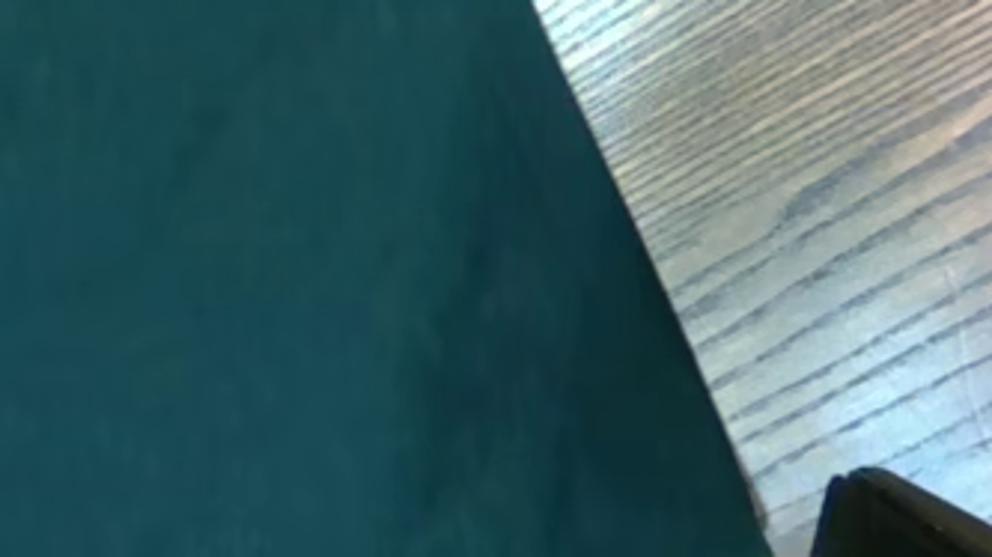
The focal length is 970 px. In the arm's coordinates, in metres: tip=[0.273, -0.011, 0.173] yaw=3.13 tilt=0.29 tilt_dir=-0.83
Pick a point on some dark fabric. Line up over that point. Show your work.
Dark fabric: pixel (10, 156)
Where the gripper would land: (498, 153)
Gap right in the image ≈ -0.153 m
Gap up in the image ≈ -0.010 m
Image right, in the arm's axes = (cos(yaw), sin(yaw)) = (cos(3.13), sin(3.13)) = (-1.000, 0.012)
Image up, in the arm's axes = (-sin(yaw), cos(yaw)) = (-0.012, -1.000)
Move = gap right * image right + gap up * image up = -0.153 * (-1.000, 0.012) + (-0.010) * (-0.012, -1.000) = (0.153, 0.008) m
Goal = tip + move = (0.273, -0.011) + (0.153, 0.008) = (0.426, -0.003) m
Length of the move = sqrt(0.153^2 + 0.008^2) = 0.153 m
Already lined up (within 0.02 m)? 0.153 >= 0.02, so no
